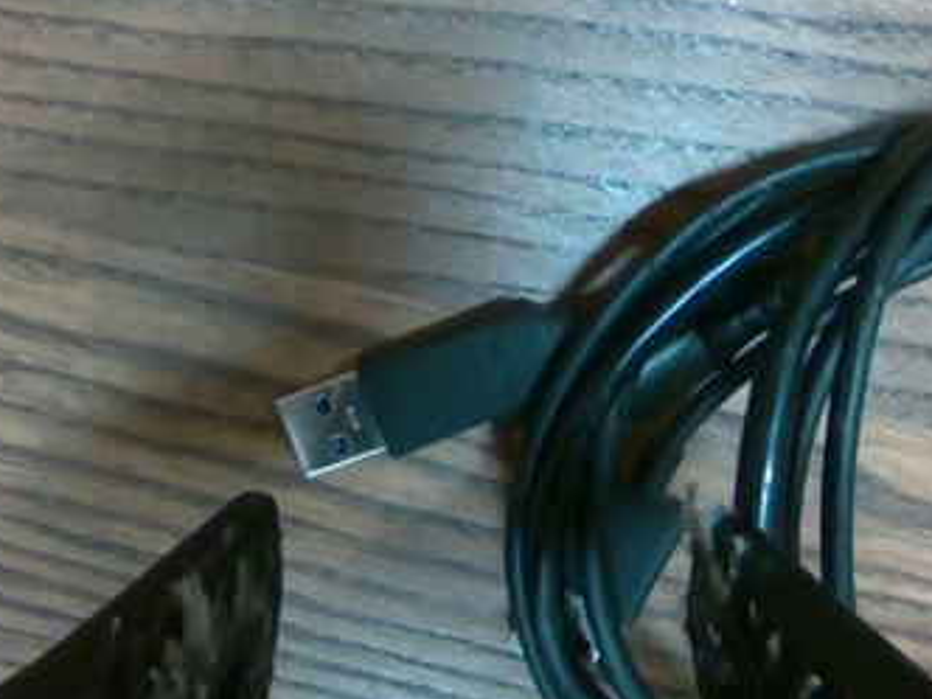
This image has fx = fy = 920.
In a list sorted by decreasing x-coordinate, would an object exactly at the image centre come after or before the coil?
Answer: after
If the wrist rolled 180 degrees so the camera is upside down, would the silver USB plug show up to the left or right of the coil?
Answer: right
